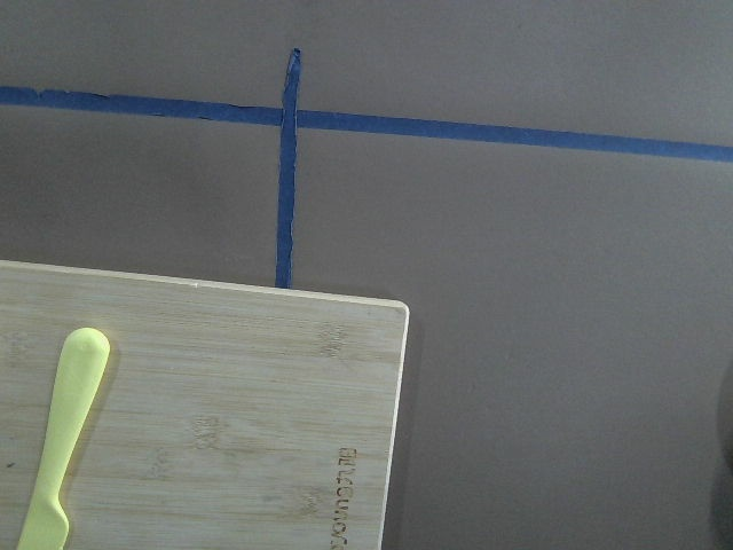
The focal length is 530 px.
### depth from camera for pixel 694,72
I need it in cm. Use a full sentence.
Relative to the camera, pixel 694,72 sits at a depth of 33.5 centimeters.

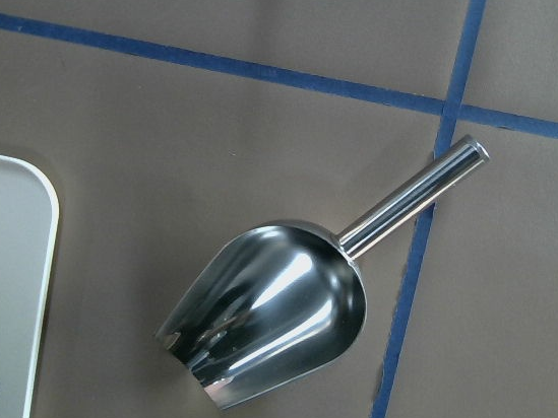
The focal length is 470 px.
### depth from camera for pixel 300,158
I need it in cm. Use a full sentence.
Relative to the camera, pixel 300,158 sits at a depth of 30.7 centimeters.

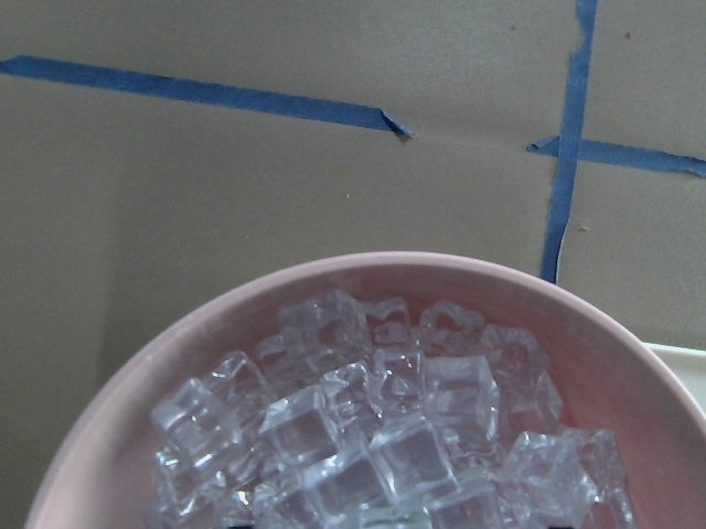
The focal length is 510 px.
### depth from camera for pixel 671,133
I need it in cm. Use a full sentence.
Relative to the camera, pixel 671,133 sits at a depth of 24.2 centimeters.

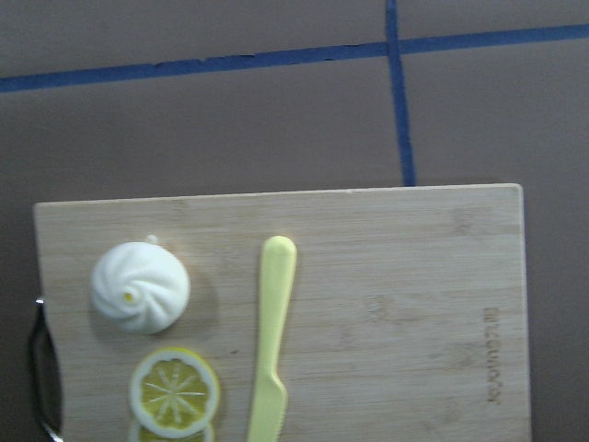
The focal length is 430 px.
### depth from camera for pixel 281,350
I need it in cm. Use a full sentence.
Relative to the camera, pixel 281,350 sits at a depth of 29.2 centimeters.

